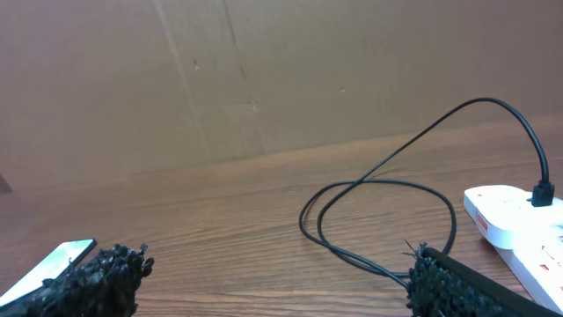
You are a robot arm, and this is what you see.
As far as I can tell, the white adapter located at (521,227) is 25.5 cm from the camera.
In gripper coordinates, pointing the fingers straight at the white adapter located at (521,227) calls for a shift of 21.7 cm to the right and 9.2 cm down.
